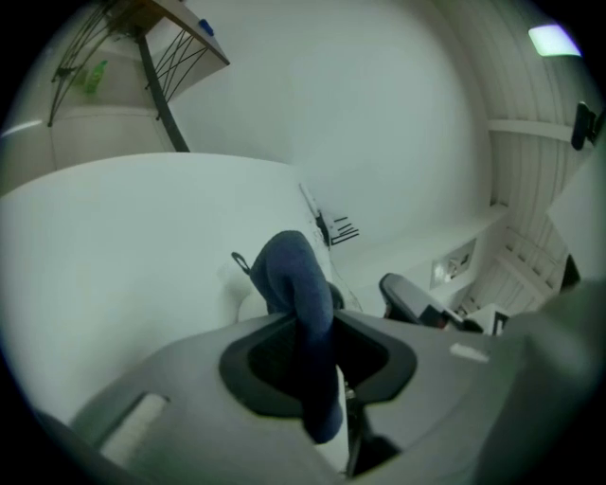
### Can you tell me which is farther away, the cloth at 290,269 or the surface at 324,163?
surface at 324,163

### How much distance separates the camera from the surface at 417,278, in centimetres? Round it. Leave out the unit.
109

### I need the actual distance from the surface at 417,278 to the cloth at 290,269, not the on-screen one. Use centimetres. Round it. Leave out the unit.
146

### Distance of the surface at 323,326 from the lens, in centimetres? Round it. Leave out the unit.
9

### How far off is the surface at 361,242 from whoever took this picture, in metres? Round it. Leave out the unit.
1.16

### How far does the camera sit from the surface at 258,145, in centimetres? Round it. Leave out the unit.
81

